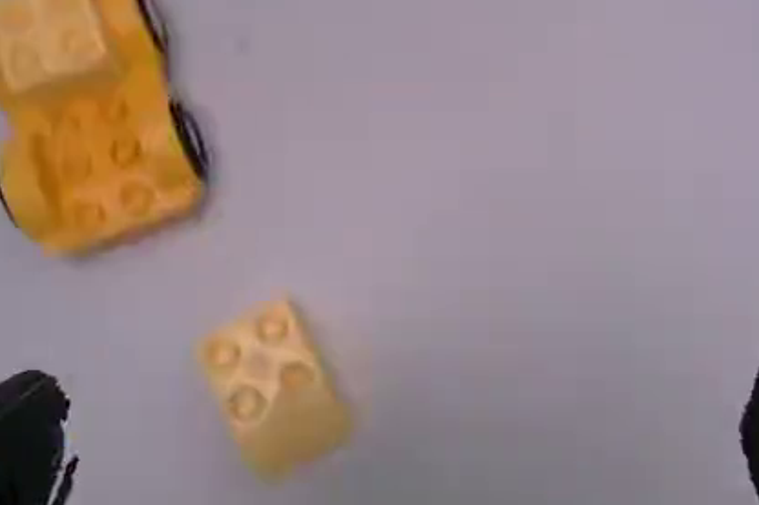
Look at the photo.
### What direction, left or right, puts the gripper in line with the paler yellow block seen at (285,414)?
Left.

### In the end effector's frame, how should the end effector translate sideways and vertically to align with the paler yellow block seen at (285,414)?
Left: 0.038 meters / down: 0.097 meters.

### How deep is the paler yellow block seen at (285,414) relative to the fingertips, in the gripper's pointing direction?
Roughly 0.092 meters.

